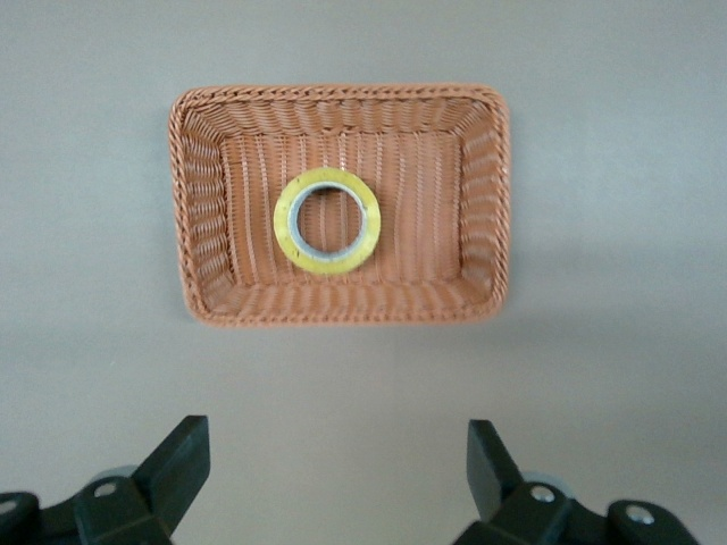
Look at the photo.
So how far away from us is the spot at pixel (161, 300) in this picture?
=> 52.7 centimetres
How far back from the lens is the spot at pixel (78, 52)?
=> 48.3 centimetres
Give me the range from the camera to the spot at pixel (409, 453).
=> 56.0 centimetres
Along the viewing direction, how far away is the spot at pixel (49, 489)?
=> 55.8 centimetres
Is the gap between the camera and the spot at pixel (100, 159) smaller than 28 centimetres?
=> no
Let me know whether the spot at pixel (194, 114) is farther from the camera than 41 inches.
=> no
